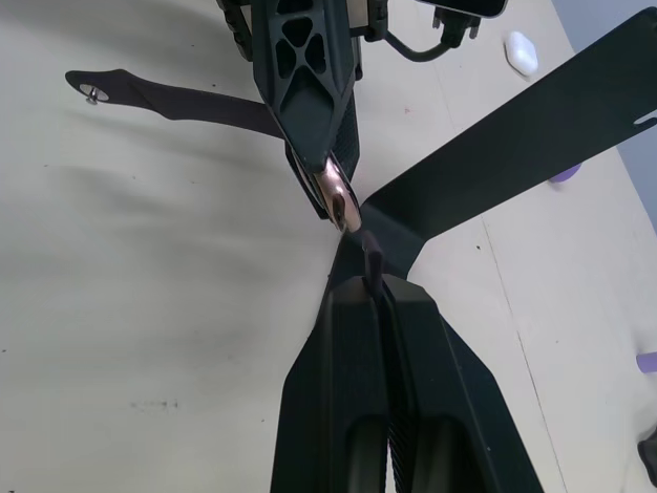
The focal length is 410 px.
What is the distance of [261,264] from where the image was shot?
0.23m

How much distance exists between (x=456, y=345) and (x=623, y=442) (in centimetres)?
41.2

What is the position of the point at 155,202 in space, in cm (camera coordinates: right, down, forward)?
(-9.0, -2.2, 21.3)

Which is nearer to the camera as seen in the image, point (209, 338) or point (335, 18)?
point (335, 18)

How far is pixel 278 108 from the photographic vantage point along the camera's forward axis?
0.10 m

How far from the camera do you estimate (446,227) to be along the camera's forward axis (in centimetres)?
28.1

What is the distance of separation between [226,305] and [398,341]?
0.16 meters

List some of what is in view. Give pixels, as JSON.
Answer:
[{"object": "strap", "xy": [171, 97]}]

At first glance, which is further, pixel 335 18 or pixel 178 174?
pixel 178 174

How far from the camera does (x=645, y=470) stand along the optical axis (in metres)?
0.37

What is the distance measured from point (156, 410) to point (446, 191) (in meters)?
0.20

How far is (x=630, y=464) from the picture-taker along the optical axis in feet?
1.17

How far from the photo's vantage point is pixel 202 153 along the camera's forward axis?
0.781 feet

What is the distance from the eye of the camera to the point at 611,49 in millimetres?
159

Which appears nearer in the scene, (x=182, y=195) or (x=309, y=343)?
(x=309, y=343)

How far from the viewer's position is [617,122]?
18.0 centimetres

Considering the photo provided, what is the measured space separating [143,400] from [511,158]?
0.705 ft

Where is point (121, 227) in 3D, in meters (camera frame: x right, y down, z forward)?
(-0.101, -0.009, 0.200)
